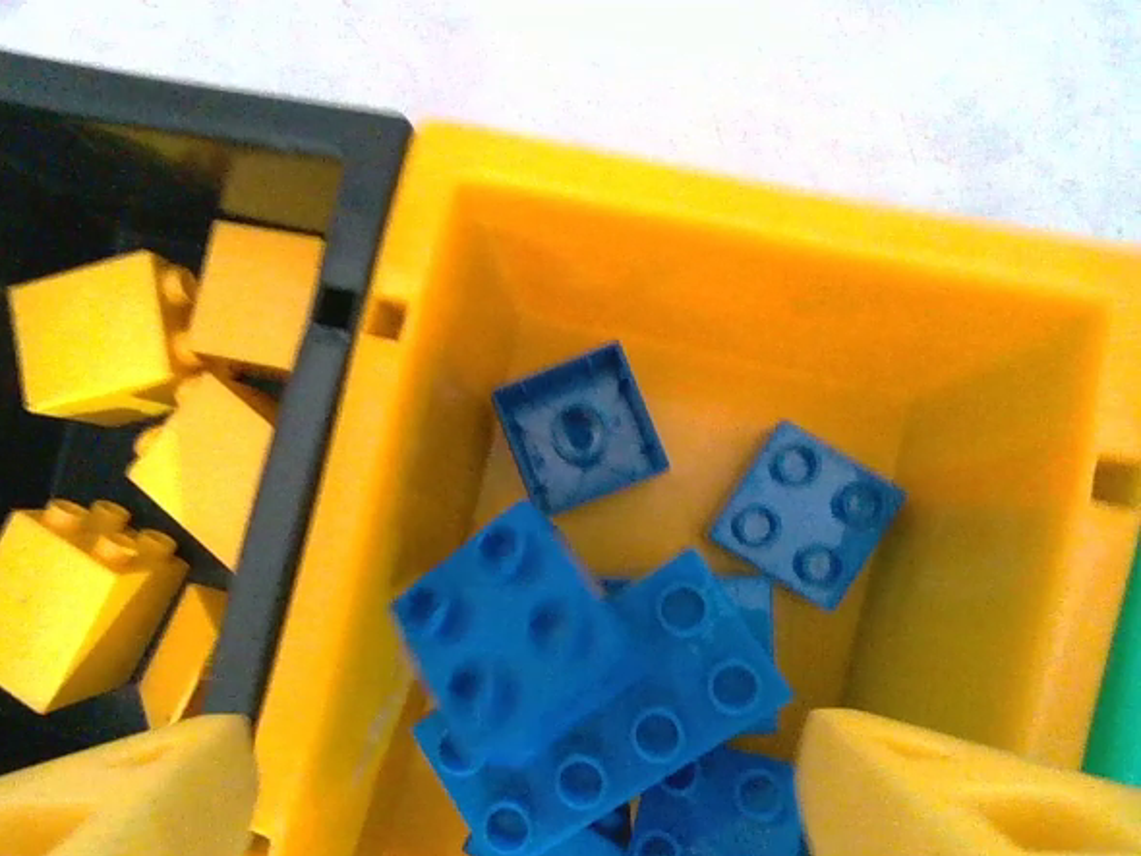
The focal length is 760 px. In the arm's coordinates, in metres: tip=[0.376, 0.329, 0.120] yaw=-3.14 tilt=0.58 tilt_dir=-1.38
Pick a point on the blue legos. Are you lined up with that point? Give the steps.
Blue legos: pixel (581, 429)
Spot straight below the gripper: (546, 707)
Offset right in the image ≈ 0.004 m
Offset up in the image ≈ 0.052 m
Image right, in the arm's axes = (cos(yaw), sin(yaw)) = (cos(-3.14), sin(-3.14)) = (-1.000, -0.002)
Image up, in the arm's axes = (-sin(yaw), cos(yaw)) = (0.002, -1.000)
Move = offset right · image right + offset up · image up = 0.004 · (-1.000, -0.002) + 0.052 · (0.002, -1.000) = (-0.004, -0.052) m
New position = tip + move = (0.376, 0.329) + (-0.004, -0.052) = (0.372, 0.277) m
Length of the move = √((-0.004)² + (-0.052)²) = 0.052 m
Lined up (within 0.02 m)? 0.052 ≥ 0.02, so no
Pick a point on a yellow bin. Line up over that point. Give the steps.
Yellow bin: pixel (735, 271)
Spot straight below the gripper: (546, 707)
Offset right in the image ≈ 0.033 m
Offset up in the image ≈ 0.073 m
Image right, in the arm's axes = (cos(yaw), sin(yaw)) = (cos(-3.14), sin(-3.14)) = (-1.000, -0.002)
Image up, in the arm's axes = (-sin(yaw), cos(yaw)) = (0.002, -1.000)
Move = offset right · image right + offset up · image up = 0.033 · (-1.000, -0.002) + 0.073 · (0.002, -1.000) = (-0.033, -0.073) m
New position = tip + move = (0.376, 0.329) + (-0.033, -0.073) = (0.343, 0.256) m
Length of the move = √((-0.033)² + (-0.073)²) = 0.080 m
Lined up before moving (within 0.02 m)? 0.080 ≥ 0.02, so no
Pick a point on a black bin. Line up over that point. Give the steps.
Black bin: pixel (345, 290)
Spot straight below the gripper: (546, 707)
Offset right in the image ≈ -0.033 m
Offset up in the image ≈ 0.068 m
Image right, in the arm's axes = (cos(yaw), sin(yaw)) = (cos(-3.14), sin(-3.14)) = (-1.000, -0.002)
Image up, in the arm's axes = (-sin(yaw), cos(yaw)) = (0.002, -1.000)
Move = offset right · image right + offset up · image up = -0.033 · (-1.000, -0.002) + 0.068 · (0.002, -1.000) = (0.033, -0.068) m
New position = tip + move = (0.376, 0.329) + (0.033, -0.068) = (0.409, 0.261) m
Length of the move = √(0.033² + (-0.068)²) = 0.076 m
Lined up before moving (within 0.02 m)? 0.076 ≥ 0.02, so no
